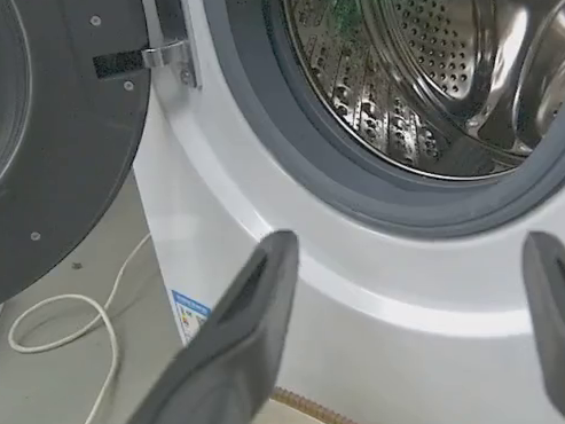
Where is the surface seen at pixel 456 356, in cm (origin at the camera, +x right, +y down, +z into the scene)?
(14.0, 11.8, 43.8)

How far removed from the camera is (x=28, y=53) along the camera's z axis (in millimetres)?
464

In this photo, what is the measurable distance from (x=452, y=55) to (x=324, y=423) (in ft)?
1.617

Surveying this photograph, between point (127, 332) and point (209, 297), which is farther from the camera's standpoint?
point (127, 332)

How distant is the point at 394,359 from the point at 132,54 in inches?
13.52

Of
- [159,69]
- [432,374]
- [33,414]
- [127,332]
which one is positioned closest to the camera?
[432,374]

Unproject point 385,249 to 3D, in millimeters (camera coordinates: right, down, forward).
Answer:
(86, 31, 466)

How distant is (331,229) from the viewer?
0.500m

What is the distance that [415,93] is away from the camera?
2.444ft

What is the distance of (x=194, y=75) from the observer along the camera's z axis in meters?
0.534

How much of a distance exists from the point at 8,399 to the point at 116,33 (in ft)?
1.791

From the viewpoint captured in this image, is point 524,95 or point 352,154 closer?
point 352,154

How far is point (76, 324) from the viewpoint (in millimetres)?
925

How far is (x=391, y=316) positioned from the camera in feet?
1.560

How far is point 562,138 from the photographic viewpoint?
319 mm

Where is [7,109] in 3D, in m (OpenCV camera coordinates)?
(-0.204, -0.078, 0.471)

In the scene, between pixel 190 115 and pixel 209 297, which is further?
pixel 209 297

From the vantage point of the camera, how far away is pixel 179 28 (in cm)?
51.3

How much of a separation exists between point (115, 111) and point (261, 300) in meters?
0.450

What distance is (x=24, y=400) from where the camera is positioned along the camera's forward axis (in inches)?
31.40

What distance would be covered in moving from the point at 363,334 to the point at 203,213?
0.672 ft

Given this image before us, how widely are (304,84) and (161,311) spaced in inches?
20.00

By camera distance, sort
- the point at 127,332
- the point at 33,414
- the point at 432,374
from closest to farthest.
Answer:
the point at 432,374, the point at 33,414, the point at 127,332
